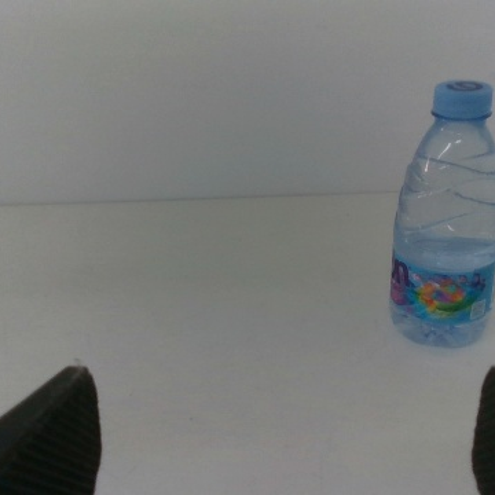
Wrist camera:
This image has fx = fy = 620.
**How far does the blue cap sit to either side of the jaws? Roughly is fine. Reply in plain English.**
About 10cm to the right, I think.

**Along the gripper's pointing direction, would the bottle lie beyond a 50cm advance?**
no

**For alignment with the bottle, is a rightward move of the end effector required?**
yes

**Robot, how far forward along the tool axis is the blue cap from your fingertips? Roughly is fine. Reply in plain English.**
24cm.

